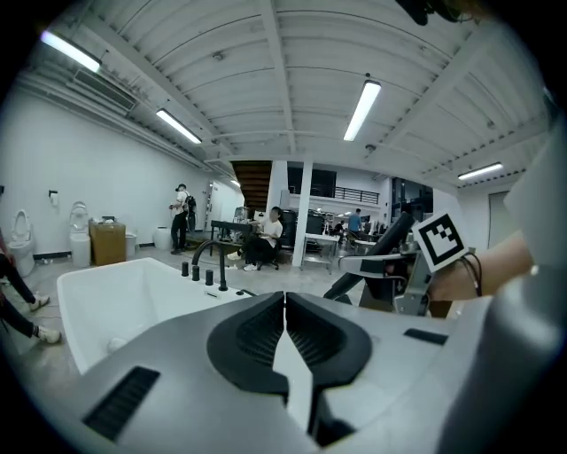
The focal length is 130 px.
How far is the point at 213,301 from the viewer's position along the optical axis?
25.87 inches

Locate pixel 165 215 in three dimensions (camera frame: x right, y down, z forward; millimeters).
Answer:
(-3375, -338, 3093)

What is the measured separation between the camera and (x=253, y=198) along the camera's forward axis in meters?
5.171

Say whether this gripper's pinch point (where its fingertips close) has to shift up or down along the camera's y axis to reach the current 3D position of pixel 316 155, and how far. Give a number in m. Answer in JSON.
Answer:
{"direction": "up", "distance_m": 1.886}

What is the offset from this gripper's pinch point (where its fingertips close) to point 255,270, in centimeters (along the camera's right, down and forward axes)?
(-56.8, 83.2, 247.6)

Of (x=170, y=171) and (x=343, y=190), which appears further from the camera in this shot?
(x=343, y=190)

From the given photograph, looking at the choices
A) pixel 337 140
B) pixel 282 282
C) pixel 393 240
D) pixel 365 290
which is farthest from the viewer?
pixel 337 140

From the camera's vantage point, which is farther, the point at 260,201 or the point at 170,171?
the point at 260,201

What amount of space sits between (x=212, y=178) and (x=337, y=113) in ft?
15.965

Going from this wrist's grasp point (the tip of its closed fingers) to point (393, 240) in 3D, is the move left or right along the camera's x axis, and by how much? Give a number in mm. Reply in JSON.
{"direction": "right", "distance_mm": 173}

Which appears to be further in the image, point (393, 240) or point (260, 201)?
point (260, 201)

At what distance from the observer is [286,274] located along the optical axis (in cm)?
261.0

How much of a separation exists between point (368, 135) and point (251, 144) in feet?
9.262

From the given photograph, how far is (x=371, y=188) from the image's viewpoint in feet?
16.734

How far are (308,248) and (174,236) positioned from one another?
3.566 meters

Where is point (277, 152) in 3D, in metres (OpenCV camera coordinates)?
(-0.152, -1.976, 3.268)

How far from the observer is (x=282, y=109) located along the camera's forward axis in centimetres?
191.5

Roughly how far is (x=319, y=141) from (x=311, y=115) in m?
0.842

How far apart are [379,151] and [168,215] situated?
5904 millimetres

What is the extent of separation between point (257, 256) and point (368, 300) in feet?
6.873

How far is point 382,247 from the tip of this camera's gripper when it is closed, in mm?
181

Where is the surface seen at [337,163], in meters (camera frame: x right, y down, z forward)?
(1.385, -1.638, 3.145)

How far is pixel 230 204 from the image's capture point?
5733 mm

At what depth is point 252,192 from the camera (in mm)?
4976

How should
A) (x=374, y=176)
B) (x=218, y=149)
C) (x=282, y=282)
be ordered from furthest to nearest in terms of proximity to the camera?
(x=374, y=176) → (x=218, y=149) → (x=282, y=282)

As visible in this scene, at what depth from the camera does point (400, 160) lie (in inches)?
104.86

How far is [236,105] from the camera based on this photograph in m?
1.815
